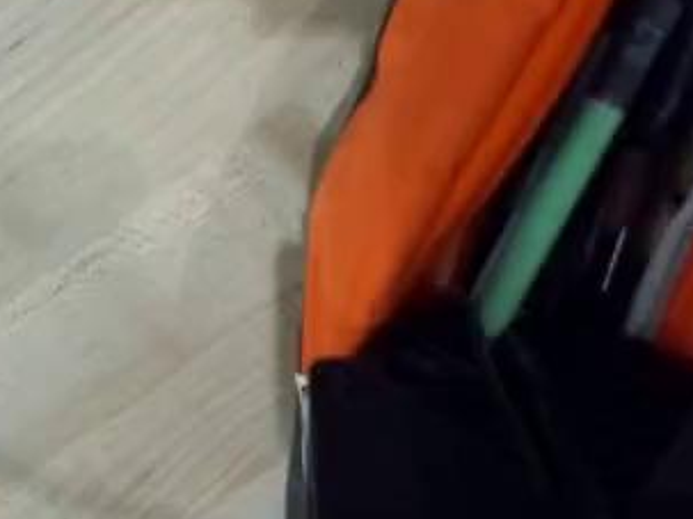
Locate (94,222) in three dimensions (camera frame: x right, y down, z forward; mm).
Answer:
(-76, -11, 247)

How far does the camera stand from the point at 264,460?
26.5 cm

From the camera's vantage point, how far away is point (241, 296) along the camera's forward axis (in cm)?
25.5

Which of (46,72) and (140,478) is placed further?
(140,478)

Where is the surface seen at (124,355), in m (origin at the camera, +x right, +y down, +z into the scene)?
(-0.069, 0.030, 0.255)

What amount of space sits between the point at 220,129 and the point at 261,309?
56mm

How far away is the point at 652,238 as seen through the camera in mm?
200

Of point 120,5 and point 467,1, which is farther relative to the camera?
point 120,5

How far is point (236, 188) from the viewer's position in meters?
0.25

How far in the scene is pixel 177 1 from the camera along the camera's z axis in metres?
0.24

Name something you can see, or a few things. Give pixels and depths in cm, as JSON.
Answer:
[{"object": "green pen", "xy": [552, 211], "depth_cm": 19.7}, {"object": "darker pen", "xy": [657, 154], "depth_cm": 20.2}]

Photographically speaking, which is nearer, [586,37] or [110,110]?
[586,37]

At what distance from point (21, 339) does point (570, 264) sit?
162 millimetres

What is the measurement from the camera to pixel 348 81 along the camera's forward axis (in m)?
0.25

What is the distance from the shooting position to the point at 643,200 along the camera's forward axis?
20.1 centimetres

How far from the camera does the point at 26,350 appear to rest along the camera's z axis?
9.88 inches

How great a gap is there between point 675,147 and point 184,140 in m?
0.13

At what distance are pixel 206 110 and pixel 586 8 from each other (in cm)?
11.3
